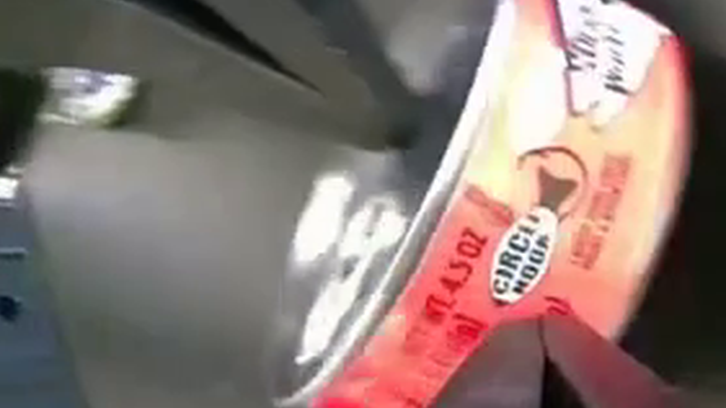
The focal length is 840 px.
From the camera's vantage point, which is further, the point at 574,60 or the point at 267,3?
the point at 267,3

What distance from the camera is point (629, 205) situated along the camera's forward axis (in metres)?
0.119

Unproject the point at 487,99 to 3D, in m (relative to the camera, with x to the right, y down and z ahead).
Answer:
(0.017, -0.014, 0.113)

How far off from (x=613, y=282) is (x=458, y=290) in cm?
2.4

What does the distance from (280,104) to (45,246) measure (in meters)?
0.334

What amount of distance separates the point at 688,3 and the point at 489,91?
0.227 ft

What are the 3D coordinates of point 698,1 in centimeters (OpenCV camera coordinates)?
(6.6, -4.0, 15.7)

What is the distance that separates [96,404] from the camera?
37.8 centimetres

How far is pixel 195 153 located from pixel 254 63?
0.178 m

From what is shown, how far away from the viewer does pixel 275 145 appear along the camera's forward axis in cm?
27.8

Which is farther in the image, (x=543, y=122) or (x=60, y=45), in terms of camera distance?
(x=60, y=45)

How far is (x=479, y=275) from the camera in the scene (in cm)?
11.5

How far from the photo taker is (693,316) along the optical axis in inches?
5.90

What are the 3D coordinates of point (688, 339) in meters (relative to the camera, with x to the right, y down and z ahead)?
(0.061, 0.025, 0.150)

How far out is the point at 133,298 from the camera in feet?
1.171

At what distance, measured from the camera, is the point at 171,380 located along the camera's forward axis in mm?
320

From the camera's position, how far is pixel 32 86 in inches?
7.76

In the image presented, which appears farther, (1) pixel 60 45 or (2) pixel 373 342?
(1) pixel 60 45

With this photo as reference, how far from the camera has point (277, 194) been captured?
0.895 feet

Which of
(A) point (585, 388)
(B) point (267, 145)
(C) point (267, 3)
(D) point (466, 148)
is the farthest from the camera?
(B) point (267, 145)

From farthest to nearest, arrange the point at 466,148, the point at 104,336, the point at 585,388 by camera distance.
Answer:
the point at 104,336 > the point at 466,148 > the point at 585,388

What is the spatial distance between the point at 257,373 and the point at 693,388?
156 mm

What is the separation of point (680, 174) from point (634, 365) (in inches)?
1.92
